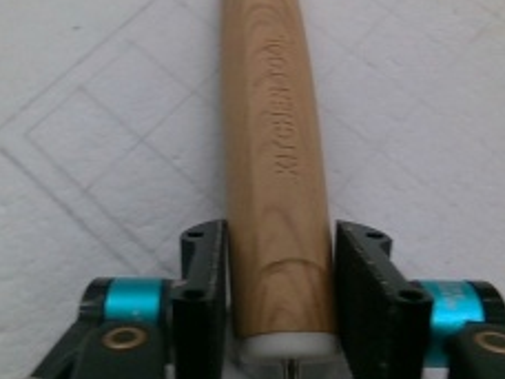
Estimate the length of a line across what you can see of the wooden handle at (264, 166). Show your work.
Actual span ≈ 1.9 cm
Opposite edges: (227, 169), (322, 162)
Span in the image = √((322 - 227)² + (169 - 162)²) = 95 px
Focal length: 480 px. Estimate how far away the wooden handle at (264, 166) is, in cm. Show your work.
Depth = focal length × actual span / span in the image = 480 × 1.9 / 95 = 9.6 cm
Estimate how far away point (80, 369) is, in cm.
6.1
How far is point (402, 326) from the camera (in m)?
0.070
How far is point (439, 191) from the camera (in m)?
0.123
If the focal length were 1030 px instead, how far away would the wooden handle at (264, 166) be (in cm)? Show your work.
Depth = focal length × actual span / span in the image = 1030 × 1.9 / 95 = 20.6 cm
